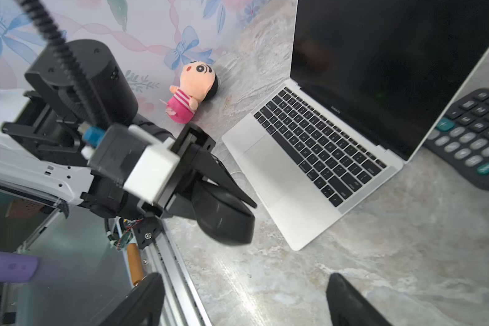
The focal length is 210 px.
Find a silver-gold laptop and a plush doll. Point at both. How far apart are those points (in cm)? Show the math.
Silver-gold laptop: at (390, 41), depth ~ 27.2 cm
Plush doll: at (199, 84), depth ~ 56.2 cm
Difference across the image ~ 32.3 cm
Depth difference = 56.2 - 27.2 = 29.0 cm
Straight-line distance = sqrt(difference across the image**2 + depth difference**2) = sqrt(32.3**2 + 29.0**2) = 43.4 cm
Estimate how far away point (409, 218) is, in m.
0.296
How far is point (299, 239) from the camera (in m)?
0.344
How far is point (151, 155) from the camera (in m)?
0.135
